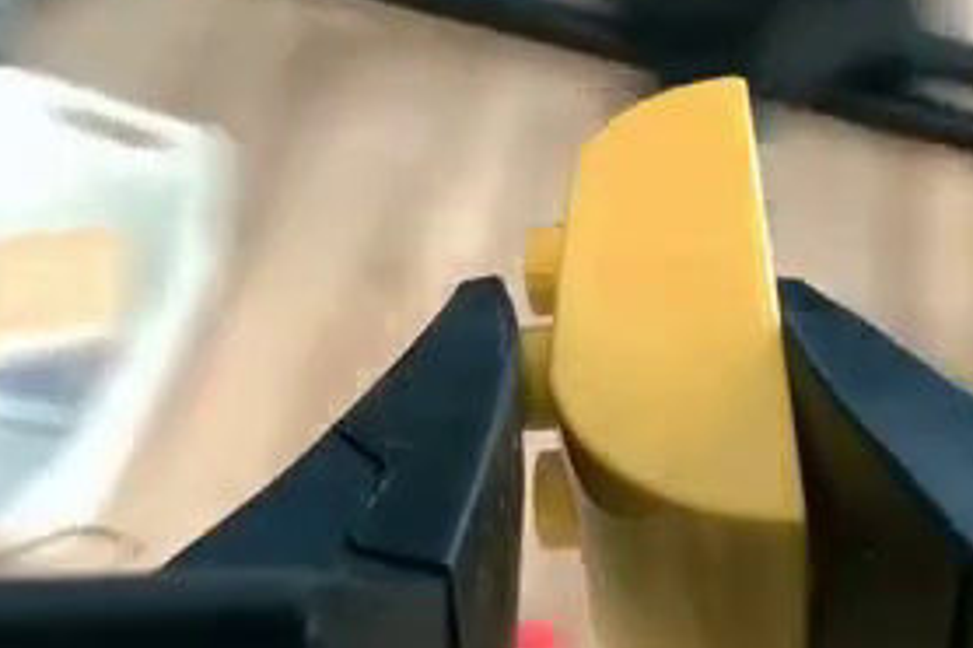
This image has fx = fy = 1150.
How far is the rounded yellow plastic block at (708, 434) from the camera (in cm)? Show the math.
Actual span ~ 1.7 cm
Endpoints: (569, 452), (791, 424)
Span in pixels = sqrt((791 - 569)**2 + (452 - 424)**2) = 224 px
Distance from the camera = focal length * actual span / span in pixels = 1150 * 1.7 / 224 = 8.7 cm
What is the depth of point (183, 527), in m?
0.50
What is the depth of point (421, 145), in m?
0.64
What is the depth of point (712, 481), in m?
0.08
